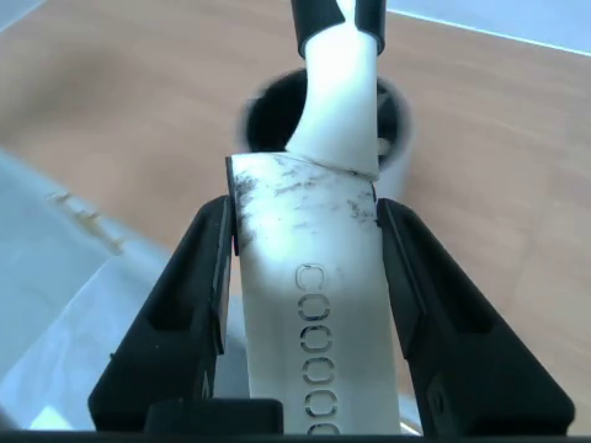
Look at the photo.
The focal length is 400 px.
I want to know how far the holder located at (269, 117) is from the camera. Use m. ~0.383 meters
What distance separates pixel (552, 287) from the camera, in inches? ~18.6 inches
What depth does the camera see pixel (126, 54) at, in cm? ~83.1 centimeters
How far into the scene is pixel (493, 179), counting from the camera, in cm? ~56.1 centimeters
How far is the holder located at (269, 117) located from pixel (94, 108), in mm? ~517 millimeters
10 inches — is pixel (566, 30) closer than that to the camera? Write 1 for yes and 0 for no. 0
